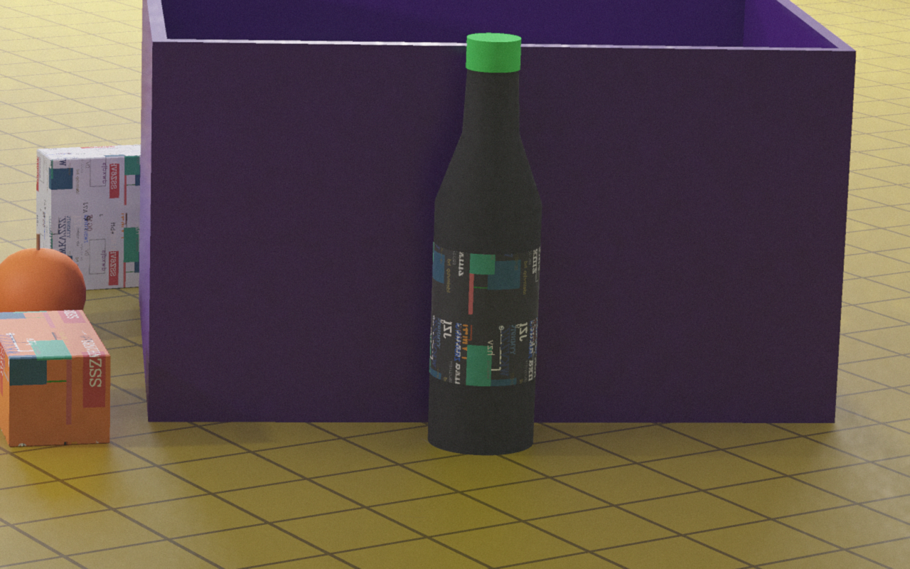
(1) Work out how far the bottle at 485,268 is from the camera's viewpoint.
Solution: 1.91 m
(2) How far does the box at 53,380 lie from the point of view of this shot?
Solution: 1.92 m
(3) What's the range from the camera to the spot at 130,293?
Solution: 2.29 m
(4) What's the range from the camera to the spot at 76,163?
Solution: 2.27 m
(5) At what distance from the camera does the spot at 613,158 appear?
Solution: 1.97 m
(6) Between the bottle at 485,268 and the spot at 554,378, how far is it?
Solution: 0.12 m
